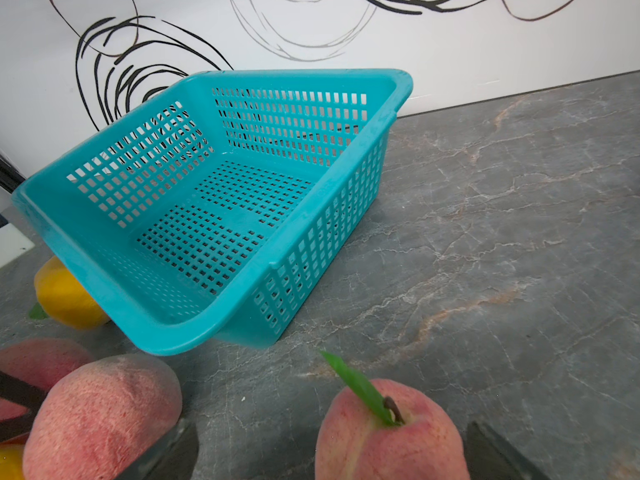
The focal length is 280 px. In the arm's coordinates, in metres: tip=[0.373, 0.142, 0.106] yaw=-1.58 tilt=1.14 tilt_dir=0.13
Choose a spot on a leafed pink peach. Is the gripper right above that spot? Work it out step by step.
Leafed pink peach: at (391, 445)
Where the gripper would land: (358, 421)
Offset right in the picture ≈ 0.014 m
Offset up in the picture ≈ -0.009 m
Picture right, in the arm's axes = (cos(yaw), sin(yaw)) = (cos(-1.58), sin(-1.58)) = (-0.009, -1.000)
Picture up, in the arm's axes = (-sin(yaw), cos(yaw)) = (1.000, -0.009)
Move = offset right · picture right + offset up · picture up = 0.014 · (-0.009, -1.000) + (-0.009) · (1.000, -0.009) = (-0.009, -0.014) m
Goal = tip + move = (0.373, 0.142) + (-0.009, -0.014) = (0.364, 0.128) m
Distance to move = √((-0.009)² + (-0.014)²) = 0.017 m
Lined up (within 0.02 m)? 0.017 < 0.02, so yes
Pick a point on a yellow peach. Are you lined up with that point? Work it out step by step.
Yellow peach: at (65, 297)
Where the gripper would land: (358, 421)
Offset right in the picture ≈ -0.266 m
Offset up in the picture ≈ 0.096 m
Picture right, in the arm's axes = (cos(yaw), sin(yaw)) = (cos(-1.58), sin(-1.58)) = (-0.009, -1.000)
Picture up, in the arm's axes = (-sin(yaw), cos(yaw)) = (1.000, -0.009)
Move = offset right · picture right + offset up · picture up = -0.266 · (-0.009, -1.000) + 0.096 · (1.000, -0.009) = (0.098, 0.265) m
Goal = tip + move = (0.373, 0.142) + (0.098, 0.265) = (0.471, 0.407) m
Distance to move = √(0.098² + 0.265²) = 0.283 m
Lined up (within 0.02 m)? 0.283 ≥ 0.02, so no
